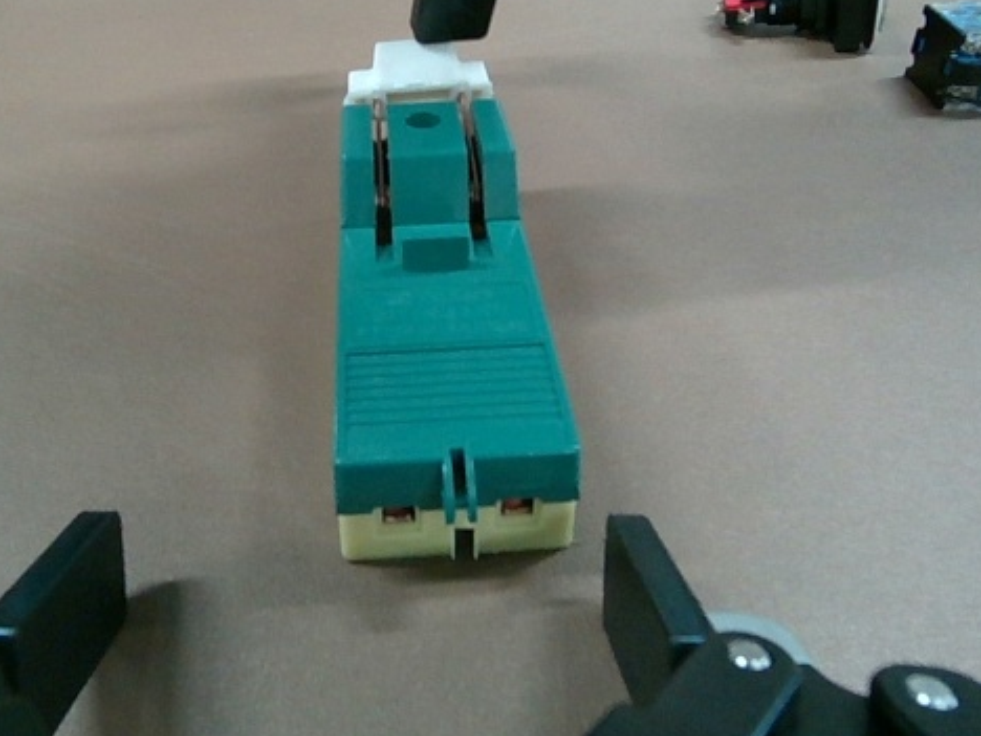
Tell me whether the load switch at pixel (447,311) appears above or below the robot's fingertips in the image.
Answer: above
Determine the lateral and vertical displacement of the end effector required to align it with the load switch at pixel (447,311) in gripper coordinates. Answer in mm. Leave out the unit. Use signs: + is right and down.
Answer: (17, -50)
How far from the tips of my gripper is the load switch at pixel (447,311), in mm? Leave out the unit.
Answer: 54
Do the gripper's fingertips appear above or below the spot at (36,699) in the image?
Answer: above
